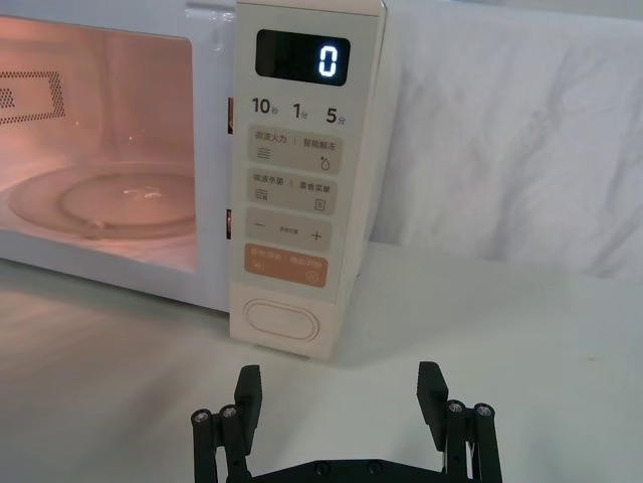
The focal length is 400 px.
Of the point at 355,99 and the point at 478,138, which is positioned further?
the point at 478,138

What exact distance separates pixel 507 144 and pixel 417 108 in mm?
134

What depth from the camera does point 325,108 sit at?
225mm

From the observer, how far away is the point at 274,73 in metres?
0.223

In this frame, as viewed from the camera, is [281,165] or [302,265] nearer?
[281,165]

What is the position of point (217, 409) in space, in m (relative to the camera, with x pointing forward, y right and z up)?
(0.263, -0.072, -0.108)

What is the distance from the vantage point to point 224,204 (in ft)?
0.880

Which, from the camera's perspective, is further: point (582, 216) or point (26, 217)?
point (582, 216)

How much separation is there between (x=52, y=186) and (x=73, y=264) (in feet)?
0.510

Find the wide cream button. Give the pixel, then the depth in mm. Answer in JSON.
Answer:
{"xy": [281, 322], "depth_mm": 293}

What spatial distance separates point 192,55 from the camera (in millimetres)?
230

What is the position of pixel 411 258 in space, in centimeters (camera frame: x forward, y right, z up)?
(52.2, 11.4, -1.3)

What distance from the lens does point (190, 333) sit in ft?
1.083

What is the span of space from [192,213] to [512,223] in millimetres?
450

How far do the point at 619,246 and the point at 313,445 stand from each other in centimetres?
55.0

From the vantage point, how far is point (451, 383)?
31.2cm

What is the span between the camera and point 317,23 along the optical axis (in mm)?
208

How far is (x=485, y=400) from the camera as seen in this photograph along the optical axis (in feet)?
0.981
